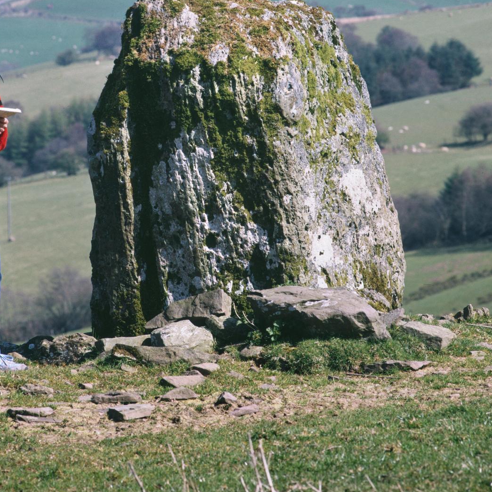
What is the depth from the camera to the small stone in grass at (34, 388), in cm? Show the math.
Edges: (19, 387), (54, 391)
Physical size across the view: about 37.5 cm
Apparent size = sqrt((54 - 19)^2 + (391 - 387)^2) = 35 px
Focal length: about 1020 px
Depth = focal length * physical size / apparent size = 1020 * 37.5 / 35 = 1092.9 cm
